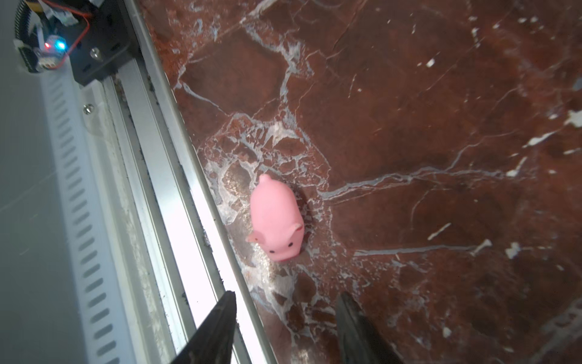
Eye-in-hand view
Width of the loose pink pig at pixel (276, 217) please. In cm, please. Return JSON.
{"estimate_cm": 3}
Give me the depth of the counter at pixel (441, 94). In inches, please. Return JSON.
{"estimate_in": 5}
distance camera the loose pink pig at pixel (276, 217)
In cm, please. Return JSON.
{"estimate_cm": 12}
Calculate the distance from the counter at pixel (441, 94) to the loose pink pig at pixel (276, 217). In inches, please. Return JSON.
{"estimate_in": 5}
